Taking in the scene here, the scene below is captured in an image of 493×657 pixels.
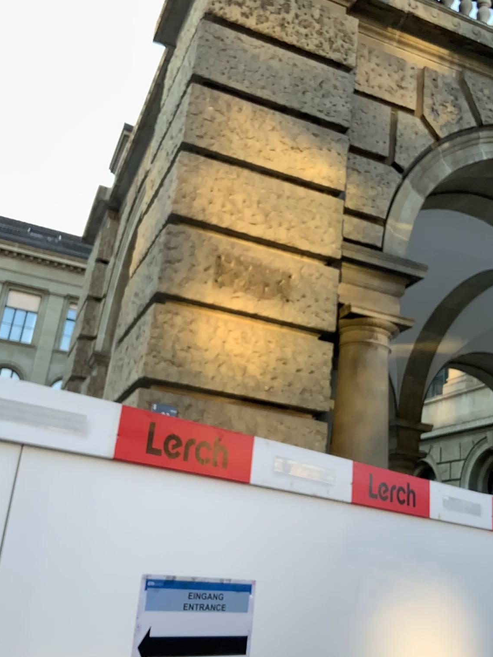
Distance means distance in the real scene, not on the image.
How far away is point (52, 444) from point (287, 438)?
8.07 ft

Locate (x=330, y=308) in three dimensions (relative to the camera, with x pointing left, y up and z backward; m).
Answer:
(-0.53, 0.13, -4.42)

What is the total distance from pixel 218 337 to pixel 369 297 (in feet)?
4.21

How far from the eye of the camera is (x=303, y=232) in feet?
14.8

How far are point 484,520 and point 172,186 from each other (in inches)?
102

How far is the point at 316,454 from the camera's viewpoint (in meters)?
2.47

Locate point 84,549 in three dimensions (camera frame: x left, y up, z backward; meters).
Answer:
(0.41, -0.56, -1.82)

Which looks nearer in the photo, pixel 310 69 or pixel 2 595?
pixel 2 595

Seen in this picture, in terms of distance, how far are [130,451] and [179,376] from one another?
2031 millimetres

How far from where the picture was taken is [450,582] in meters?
2.90

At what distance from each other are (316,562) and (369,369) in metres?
2.41

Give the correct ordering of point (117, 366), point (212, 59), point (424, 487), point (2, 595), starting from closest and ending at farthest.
1. point (2, 595)
2. point (424, 487)
3. point (117, 366)
4. point (212, 59)

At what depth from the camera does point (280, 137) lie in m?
4.65

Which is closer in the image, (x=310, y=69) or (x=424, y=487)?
(x=424, y=487)

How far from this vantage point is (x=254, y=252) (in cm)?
435

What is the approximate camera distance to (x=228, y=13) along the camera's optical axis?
476cm

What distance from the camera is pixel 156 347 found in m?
4.04

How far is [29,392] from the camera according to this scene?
5.80 ft

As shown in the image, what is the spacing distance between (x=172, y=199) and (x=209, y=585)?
2.72 meters

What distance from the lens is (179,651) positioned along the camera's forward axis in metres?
1.96

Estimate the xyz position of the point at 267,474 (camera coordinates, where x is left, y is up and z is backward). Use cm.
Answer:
(-7, -47, -228)

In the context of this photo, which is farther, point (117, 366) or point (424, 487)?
point (117, 366)

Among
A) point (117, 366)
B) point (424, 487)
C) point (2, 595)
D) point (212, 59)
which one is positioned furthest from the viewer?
point (212, 59)
